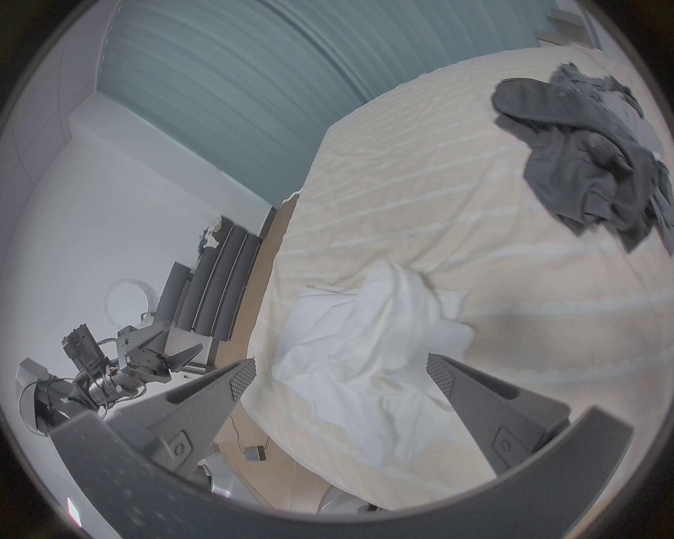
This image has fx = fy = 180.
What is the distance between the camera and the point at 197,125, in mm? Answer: about 1148 mm
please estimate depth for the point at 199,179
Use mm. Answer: about 1502 mm
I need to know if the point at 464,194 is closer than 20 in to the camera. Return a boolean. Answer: true
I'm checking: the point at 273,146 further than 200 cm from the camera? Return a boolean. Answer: false
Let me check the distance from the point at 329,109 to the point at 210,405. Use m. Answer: about 1.644 m
